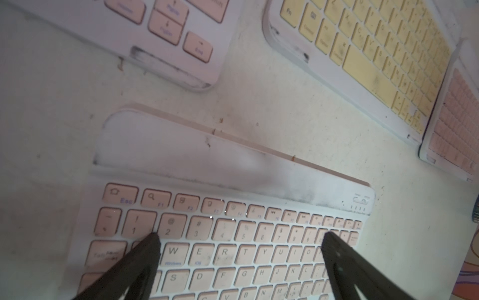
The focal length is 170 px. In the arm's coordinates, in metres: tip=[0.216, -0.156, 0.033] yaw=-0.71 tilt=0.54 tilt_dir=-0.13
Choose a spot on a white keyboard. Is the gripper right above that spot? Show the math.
White keyboard: at (172, 36)
Where the gripper would land: (226, 221)
Error right in the image ≈ -0.026 m
Error up in the image ≈ 0.103 m
Image right, in the arm's axes = (cos(yaw), sin(yaw)) = (cos(-0.71), sin(-0.71)) = (0.758, -0.652)
Image up, in the arm's axes = (-sin(yaw), cos(yaw)) = (0.652, 0.758)
Move = error right * image right + error up * image up = -0.026 * (0.758, -0.652) + 0.103 * (0.652, 0.758) = (0.047, 0.095) m
Goal = tip + move = (0.216, -0.156) + (0.047, 0.095) = (0.263, -0.061) m
Length of the move = sqrt(0.047^2 + 0.095^2) = 0.106 m
Lined up (within 0.02 m)? 0.106 >= 0.02, so no
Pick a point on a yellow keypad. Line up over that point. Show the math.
Yellow keypad: at (311, 17)
Where the gripper would land: (226, 221)
Error right in the image ≈ 0.064 m
Error up in the image ≈ 0.128 m
Image right, in the arm's axes = (cos(yaw), sin(yaw)) = (cos(-0.71), sin(-0.71)) = (0.758, -0.652)
Image up, in the arm's axes = (-sin(yaw), cos(yaw)) = (0.652, 0.758)
Move = error right * image right + error up * image up = 0.064 * (0.758, -0.652) + 0.128 * (0.652, 0.758) = (0.132, 0.055) m
Goal = tip + move = (0.216, -0.156) + (0.132, 0.055) = (0.348, -0.101) m
Length of the move = sqrt(0.132^2 + 0.055^2) = 0.143 m
Lined up already (within 0.02 m)? 0.143 >= 0.02, so no
